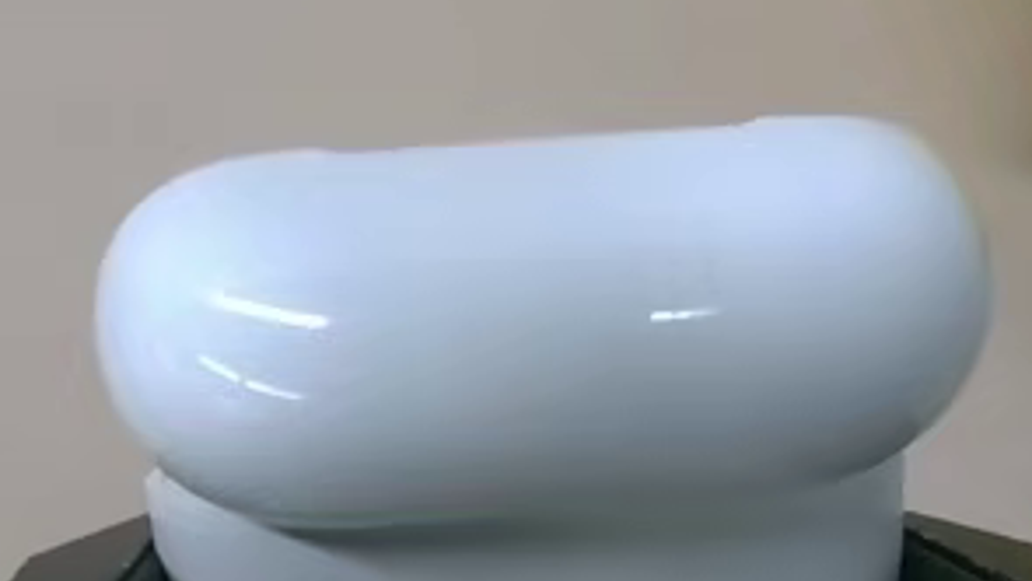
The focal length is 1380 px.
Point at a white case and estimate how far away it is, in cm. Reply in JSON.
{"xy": [540, 484], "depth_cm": 7.7}
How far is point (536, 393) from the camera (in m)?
0.07
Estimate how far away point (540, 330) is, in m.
0.07
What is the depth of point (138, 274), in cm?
7.8
